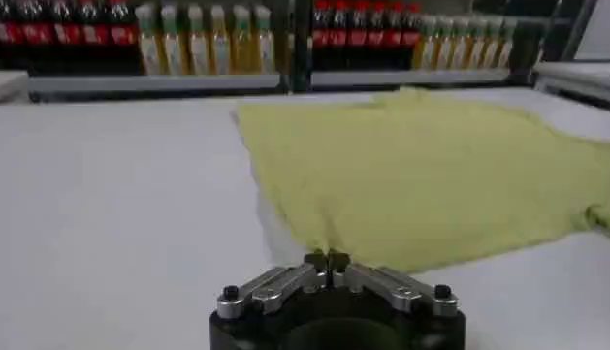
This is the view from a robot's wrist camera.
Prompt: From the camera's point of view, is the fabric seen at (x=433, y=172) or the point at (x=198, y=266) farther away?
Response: fabric seen at (x=433, y=172)

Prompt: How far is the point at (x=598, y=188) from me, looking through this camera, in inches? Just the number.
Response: 14.2

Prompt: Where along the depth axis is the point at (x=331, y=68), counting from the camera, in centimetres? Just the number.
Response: 116.2

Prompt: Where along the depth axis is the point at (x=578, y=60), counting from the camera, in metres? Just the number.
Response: 2.146

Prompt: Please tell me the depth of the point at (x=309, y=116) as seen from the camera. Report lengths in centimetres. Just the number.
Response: 53.4

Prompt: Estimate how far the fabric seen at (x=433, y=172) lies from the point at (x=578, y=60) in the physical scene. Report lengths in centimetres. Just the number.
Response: 256.4

